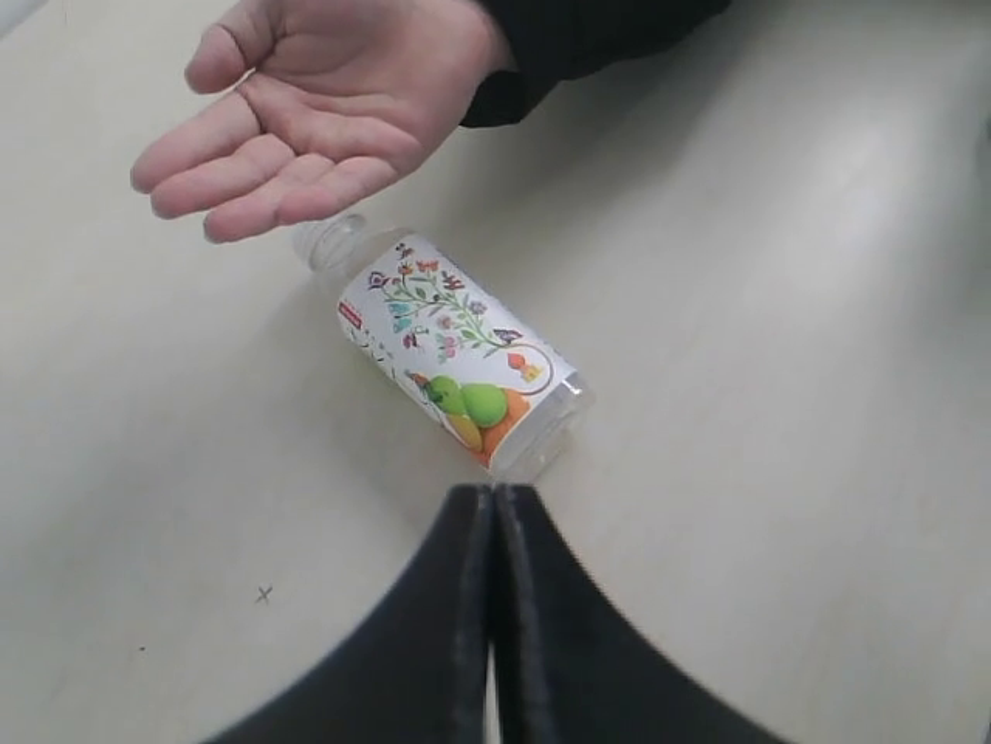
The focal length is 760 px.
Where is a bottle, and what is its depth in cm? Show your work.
Pixel: (483, 375)
Endpoints: (391, 379), (480, 288)
Span in pixels = √((480 − 391)² + (379 − 288)²) = 127 px
Actual span ≈ 6.3 cm
Depth = focal length × actual span / span in pixels = 760 × 6.3 / 127 = 37.7 cm
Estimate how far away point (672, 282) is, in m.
0.442
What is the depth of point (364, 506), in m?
0.389
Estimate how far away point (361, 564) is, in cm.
37.7
